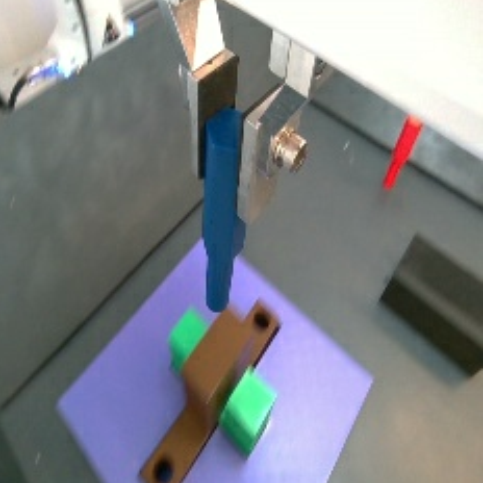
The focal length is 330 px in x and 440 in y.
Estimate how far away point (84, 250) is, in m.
0.42
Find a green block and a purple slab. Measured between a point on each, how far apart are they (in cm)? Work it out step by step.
Green block: at (244, 417), depth ≈ 26.7 cm
Purple slab: at (119, 409), depth ≈ 32.2 cm
Difference across the image ≈ 11.9 cm
Depth difference = 32.2 − 26.7 = 5.5 cm
Straight-line distance = √(difference across the image² + depth difference²) = √(11.9² + 5.5²) = 13.1 cm
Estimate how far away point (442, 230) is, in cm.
50.0
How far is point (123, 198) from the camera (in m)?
0.45
